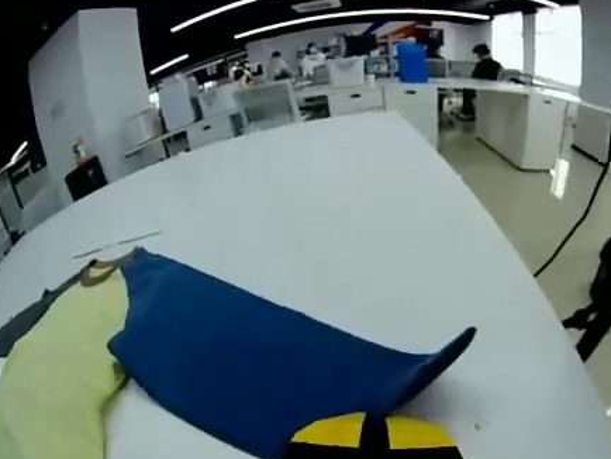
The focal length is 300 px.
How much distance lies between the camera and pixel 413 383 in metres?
0.108

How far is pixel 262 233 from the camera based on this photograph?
1.142ft

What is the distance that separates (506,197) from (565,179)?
2.835 ft

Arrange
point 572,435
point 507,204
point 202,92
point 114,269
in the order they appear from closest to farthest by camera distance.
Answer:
point 572,435 < point 114,269 < point 507,204 < point 202,92

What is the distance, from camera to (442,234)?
0.271 metres

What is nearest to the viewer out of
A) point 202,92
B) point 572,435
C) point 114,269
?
point 572,435

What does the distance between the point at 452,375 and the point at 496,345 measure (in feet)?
0.125

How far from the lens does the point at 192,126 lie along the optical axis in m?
2.250

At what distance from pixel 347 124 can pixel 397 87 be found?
1.532 metres

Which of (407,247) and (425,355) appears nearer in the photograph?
(425,355)

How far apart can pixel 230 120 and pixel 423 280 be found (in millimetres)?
2297

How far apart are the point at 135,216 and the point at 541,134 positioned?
2.808 meters

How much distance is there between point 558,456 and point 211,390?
0.219 metres

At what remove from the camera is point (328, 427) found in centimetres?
8.5

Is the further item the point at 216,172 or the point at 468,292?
the point at 216,172

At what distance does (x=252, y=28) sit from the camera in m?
4.936

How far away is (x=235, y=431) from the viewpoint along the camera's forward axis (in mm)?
148

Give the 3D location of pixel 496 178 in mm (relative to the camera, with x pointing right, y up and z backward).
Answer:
(1493, 469, -2028)

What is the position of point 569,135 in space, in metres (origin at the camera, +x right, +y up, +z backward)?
(3.153, 1.368, -2.528)

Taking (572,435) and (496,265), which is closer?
(572,435)

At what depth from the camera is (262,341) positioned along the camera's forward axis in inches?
8.06

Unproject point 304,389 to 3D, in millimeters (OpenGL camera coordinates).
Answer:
(-3, -96, -164)

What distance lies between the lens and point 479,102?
2.616m
